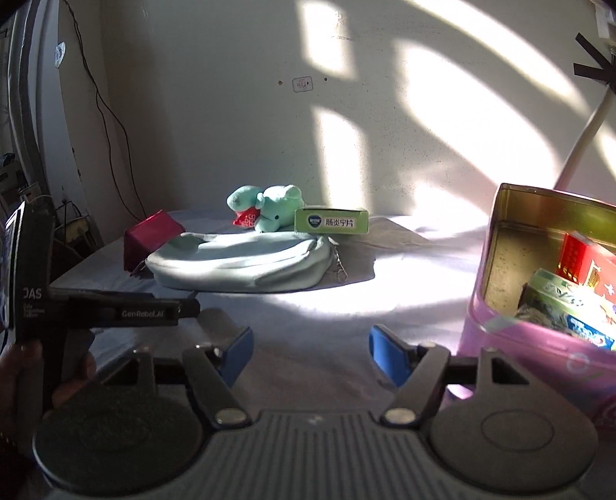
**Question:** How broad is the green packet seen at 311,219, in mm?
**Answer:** about 26 mm

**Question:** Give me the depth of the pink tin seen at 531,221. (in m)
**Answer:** about 0.316 m

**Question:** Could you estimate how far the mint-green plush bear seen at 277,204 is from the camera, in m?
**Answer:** about 0.392 m

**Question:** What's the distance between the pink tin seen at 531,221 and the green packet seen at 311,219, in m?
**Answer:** about 0.308 m

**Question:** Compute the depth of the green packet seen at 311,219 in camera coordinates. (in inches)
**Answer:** about 12.0 in

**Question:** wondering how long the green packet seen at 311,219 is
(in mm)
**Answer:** about 79 mm

